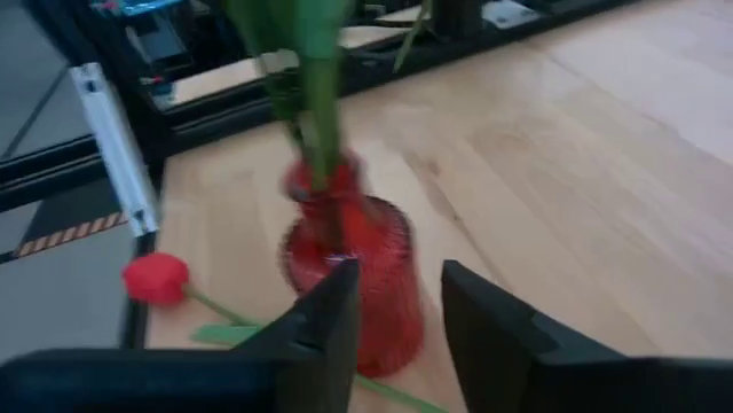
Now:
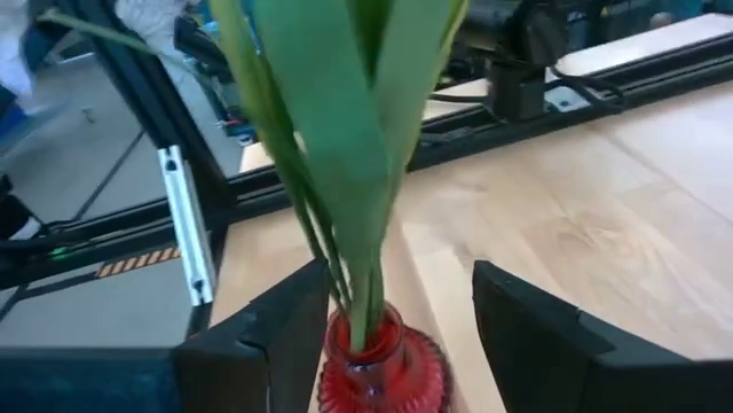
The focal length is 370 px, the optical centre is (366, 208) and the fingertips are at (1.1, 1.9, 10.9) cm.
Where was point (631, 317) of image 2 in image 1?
[564, 196]
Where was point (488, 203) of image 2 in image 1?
[434, 116]
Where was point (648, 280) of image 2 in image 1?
[577, 165]
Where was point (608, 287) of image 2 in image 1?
[543, 174]
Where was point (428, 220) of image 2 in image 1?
[378, 136]
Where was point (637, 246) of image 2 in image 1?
[567, 140]
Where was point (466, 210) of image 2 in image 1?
[414, 124]
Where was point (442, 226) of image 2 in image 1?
[392, 139]
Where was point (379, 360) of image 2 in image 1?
[342, 195]
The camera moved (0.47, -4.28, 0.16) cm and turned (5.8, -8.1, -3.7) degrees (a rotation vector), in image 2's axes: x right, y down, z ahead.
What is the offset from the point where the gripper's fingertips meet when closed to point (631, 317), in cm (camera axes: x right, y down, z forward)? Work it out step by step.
In image 1: (564, 196)
Lens distortion: small
Corrected for the turn = (564, 196) rotated by (-5.8, 8.1, 3.7) degrees = (637, 250)
Shift in y = 250 - 317 = -67 px
Pixels from centre = 250 - 208 = 42 px
Depth = (focal length * move down - pixels from centre * move ahead) / shift = (370 * (-4.28) - 42 * 0.16) / (-67) = (-1583.6 - 6.72) / (-67) = -1590.32 / (-67) = 23.7 cm
Right of the camera: about 17.2 cm
Down from the camera: about 7.1 cm
From the fingertips = (right, down, depth) - fingertips = (17.2, 7.1, 23.7) - (1.1, 1.9, 10.9) = (16.1, 5.2, 12.8) cm
Would closing now pinch that exact spot? no
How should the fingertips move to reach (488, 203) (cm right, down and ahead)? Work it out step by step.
In image 1: (434, 116)
Lens distortion: small
Corrected for the turn = (434, 116) rotated by (-5.8, 8.1, 3.7) degrees = (493, 159)
Shift in y = 159 - 203 = -44 px
Pixels from centre = 159 - 208 = -49 px
Depth = (focal length * move down - pixels from centre * move ahead) / shift = (370 * (-4.28) - (-49) * 0.16) / (-44) = (-1583.6 - (-7.84)) / (-44) = -1575.76 / (-44) = 35.8 cm
Right of the camera = (x - centre x) * depth / focal length = (488 - 366) * 35.8 / 370 = 11.8 cm
Down from the camera = (y - centre y) * depth / focal length = (203 - 208) * 35.8 / 370 = -0.5 cm
From the fingertips = (right, down, depth) - fingertips = (11.8, -0.5, 35.8) - (1.1, 1.9, 10.9) = (10.7, -2.4, 24.9) cm
Would closing now pinch that exact spot? no
